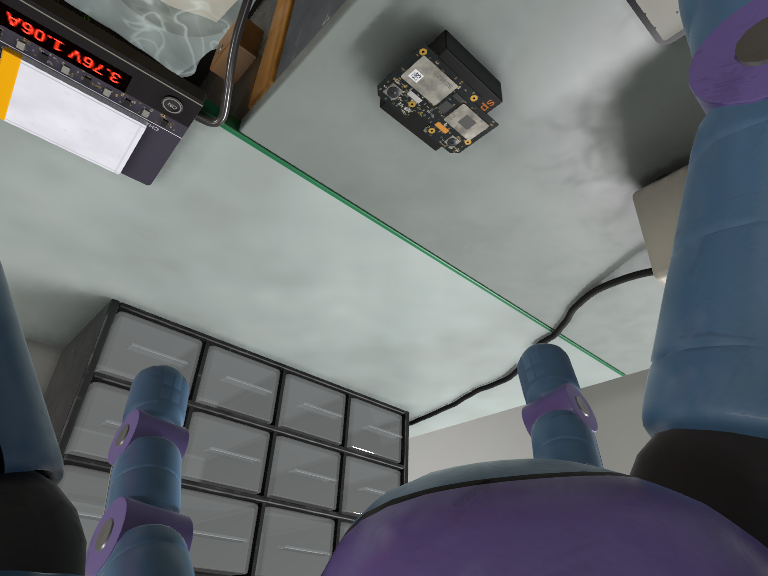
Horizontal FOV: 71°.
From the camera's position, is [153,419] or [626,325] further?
[626,325]

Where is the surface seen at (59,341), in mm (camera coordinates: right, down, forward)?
(-362, 60, 603)

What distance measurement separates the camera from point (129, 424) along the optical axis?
190 mm

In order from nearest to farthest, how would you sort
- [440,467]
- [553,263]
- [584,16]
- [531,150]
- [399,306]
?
[584,16]
[531,150]
[553,263]
[399,306]
[440,467]

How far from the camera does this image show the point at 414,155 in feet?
1.147

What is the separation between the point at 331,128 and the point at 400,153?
0.154 feet

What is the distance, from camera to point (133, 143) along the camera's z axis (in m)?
0.335

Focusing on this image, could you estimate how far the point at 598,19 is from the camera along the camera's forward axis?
0.269 meters

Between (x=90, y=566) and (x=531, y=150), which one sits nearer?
(x=90, y=566)

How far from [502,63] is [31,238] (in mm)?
393

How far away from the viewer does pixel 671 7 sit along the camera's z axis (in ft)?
0.855

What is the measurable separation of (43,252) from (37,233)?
0.090 feet

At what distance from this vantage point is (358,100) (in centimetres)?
31.6

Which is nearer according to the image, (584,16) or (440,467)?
(584,16)

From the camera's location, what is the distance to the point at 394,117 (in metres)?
0.304

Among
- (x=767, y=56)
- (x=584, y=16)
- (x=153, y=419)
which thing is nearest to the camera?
(x=767, y=56)

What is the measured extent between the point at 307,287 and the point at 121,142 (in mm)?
200

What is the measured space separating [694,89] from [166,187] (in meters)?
0.369

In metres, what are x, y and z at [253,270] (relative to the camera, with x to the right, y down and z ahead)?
(-0.113, -0.015, 0.468)

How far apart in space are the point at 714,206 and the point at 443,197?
1.050 feet

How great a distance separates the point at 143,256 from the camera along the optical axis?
1.503ft

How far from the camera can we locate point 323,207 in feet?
1.299

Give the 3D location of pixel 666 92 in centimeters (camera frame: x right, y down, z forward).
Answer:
(15.8, -10.9, 30.2)
